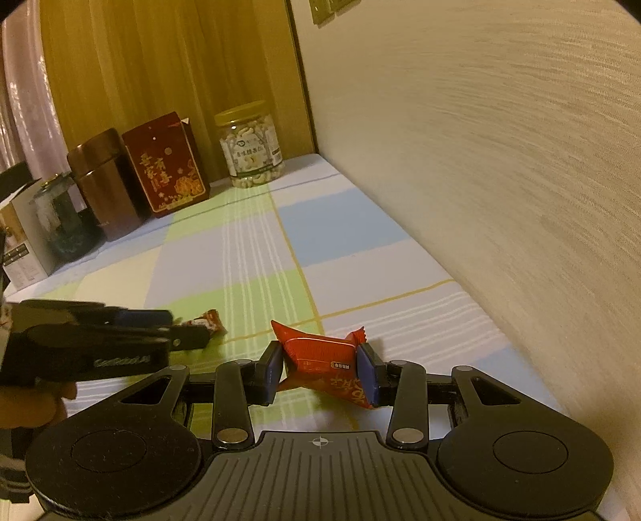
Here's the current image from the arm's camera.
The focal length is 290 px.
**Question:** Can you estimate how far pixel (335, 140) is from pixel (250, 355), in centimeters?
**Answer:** About 38.4 cm.

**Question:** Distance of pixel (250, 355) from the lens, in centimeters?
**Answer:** 21.4 cm, roughly.

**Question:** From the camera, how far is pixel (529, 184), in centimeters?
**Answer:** 13.1 cm, roughly.

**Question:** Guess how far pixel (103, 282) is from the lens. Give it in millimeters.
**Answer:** Maybe 353 mm.

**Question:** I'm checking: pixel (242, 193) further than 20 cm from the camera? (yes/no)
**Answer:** yes

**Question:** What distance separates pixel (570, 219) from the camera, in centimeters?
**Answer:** It's 10.8 cm away.

